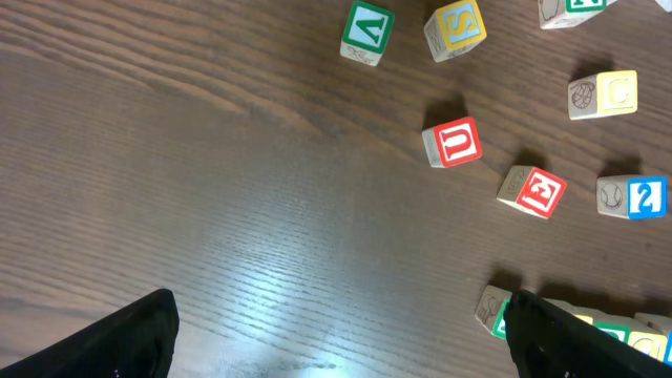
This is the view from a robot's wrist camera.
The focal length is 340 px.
The cube near (x=364, y=40) closer than 30 cm to the fingertips?
yes
